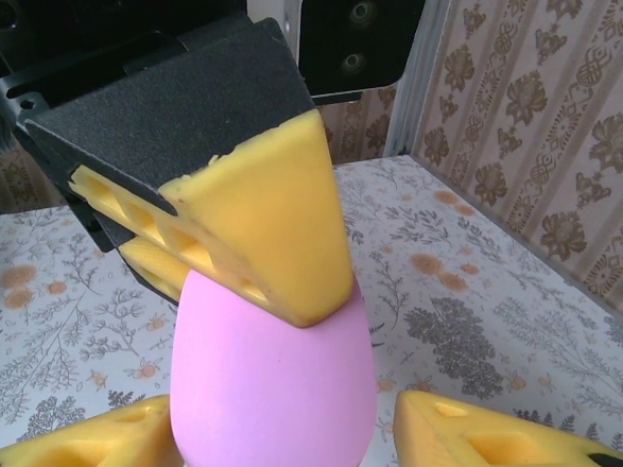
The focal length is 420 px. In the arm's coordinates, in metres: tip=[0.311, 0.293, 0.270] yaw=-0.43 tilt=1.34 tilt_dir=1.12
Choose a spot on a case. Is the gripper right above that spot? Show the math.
Case: at (262, 361)
Spot straight below the gripper: (291, 412)
Error right in the picture ≈ -0.008 m
Error up in the picture ≈ -0.002 m
Picture right, in the arm's axes = (cos(yaw), sin(yaw)) = (cos(-0.43), sin(-0.43)) = (0.909, -0.417)
Picture up, in the arm's axes = (-sin(yaw), cos(yaw)) = (0.417, 0.909)
Move = error right · picture right + error up · picture up = -0.008 · (0.909, -0.417) + (-0.002) · (0.417, 0.909) = (-0.008, 0.002) m
Goal = tip + move = (0.311, 0.293) + (-0.008, 0.002) = (0.303, 0.295) m
Length of the move = √((-0.008)² + 0.002²) = 0.008 m
Lined up (within 0.02 m)? 0.008 < 0.02, so yes
